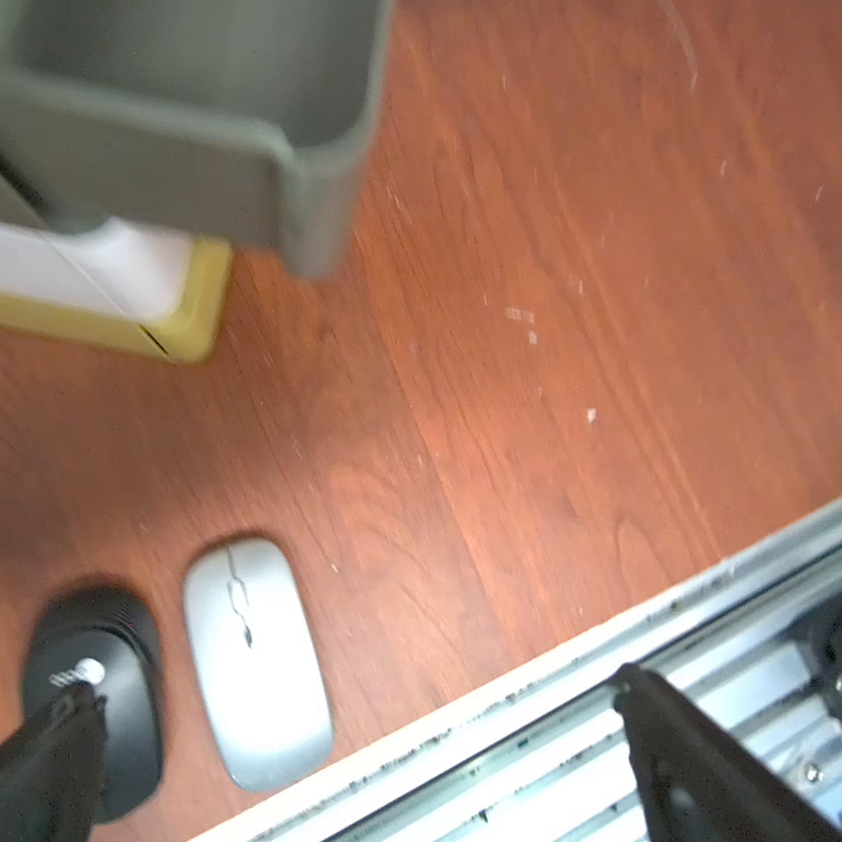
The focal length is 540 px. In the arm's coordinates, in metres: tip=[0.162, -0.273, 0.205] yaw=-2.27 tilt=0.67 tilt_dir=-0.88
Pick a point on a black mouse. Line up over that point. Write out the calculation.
Black mouse: pixel (127, 642)
Where the gripper would land: (318, 560)
Error right in the image ≈ -0.088 m
Error up in the image ≈ -0.030 m
Image right, in the arm's axes = (cos(yaw), sin(yaw)) = (cos(-2.27), sin(-2.27)) = (-0.644, -0.765)
Image up, in the arm's axes = (-sin(yaw), cos(yaw)) = (0.765, -0.644)
Move = error right × image right + error up × image up = -0.088 × (-0.644, -0.765) + (-0.030) × (0.765, -0.644) = (0.034, 0.087) m
New position = tip + move = (0.162, -0.273) + (0.034, 0.087) = (0.196, -0.186) m
Distance to move = √(0.034² + 0.087²) = 0.093 m
Already lined up (within 0.02 m)? 0.093 ≥ 0.02, so no
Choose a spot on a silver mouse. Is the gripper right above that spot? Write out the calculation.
Silver mouse: pixel (255, 668)
Where the gripper would land: (318, 560)
Error right in the image ≈ -0.030 m
Error up in the image ≈ -0.044 m
Image right, in the arm's axes = (cos(yaw), sin(yaw)) = (cos(-2.27), sin(-2.27)) = (-0.644, -0.765)
Image up, in the arm's axes = (-sin(yaw), cos(yaw)) = (0.765, -0.644)
Move = error right × image right + error up × image up = -0.030 × (-0.644, -0.765) + (-0.044) × (0.765, -0.644) = (-0.014, 0.051) m
New position = tip + move = (0.162, -0.273) + (-0.014, 0.051) = (0.148, -0.222) m
Distance to move = √((-0.014)² + 0.051²) = 0.053 m
Lined up (within 0.02 m)? 0.053 ≥ 0.02, so no
